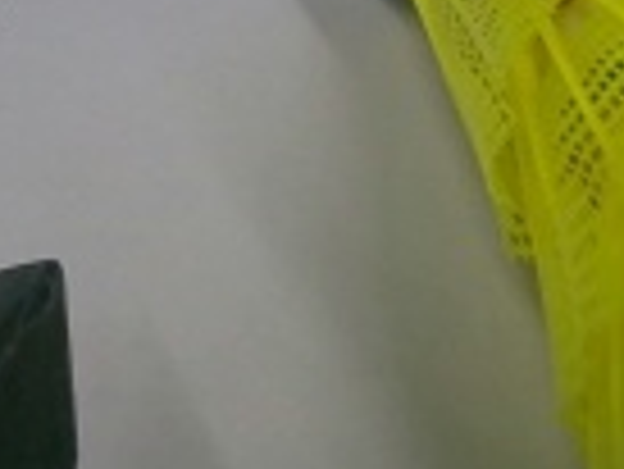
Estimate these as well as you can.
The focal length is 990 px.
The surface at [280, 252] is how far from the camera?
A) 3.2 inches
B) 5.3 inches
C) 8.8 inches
B) 5.3 inches

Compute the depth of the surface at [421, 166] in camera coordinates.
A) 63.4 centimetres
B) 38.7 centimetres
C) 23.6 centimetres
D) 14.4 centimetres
D) 14.4 centimetres

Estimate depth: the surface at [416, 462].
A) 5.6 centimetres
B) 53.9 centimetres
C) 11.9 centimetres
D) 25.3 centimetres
C) 11.9 centimetres

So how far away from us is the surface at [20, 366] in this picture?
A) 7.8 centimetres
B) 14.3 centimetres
A) 7.8 centimetres

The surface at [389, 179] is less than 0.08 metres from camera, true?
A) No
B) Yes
A) No

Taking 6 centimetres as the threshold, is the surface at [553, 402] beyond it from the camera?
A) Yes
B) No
A) Yes

